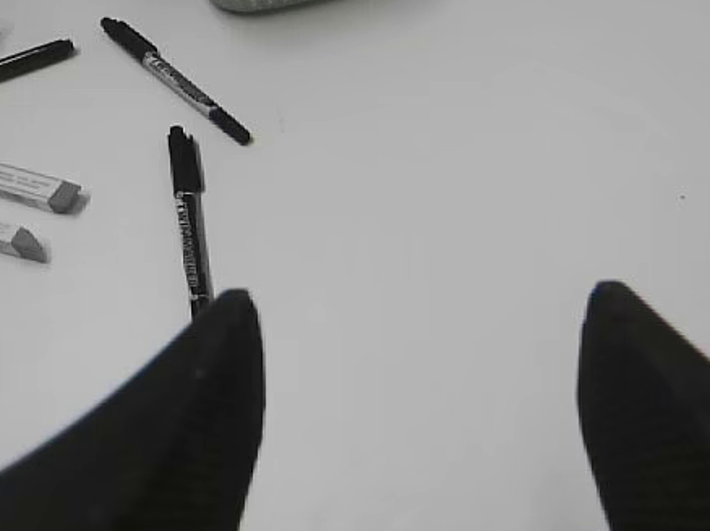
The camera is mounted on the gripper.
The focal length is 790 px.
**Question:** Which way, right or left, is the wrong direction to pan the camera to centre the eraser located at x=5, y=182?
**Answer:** Right

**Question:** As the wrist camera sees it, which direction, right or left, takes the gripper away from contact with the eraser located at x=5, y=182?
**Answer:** Right

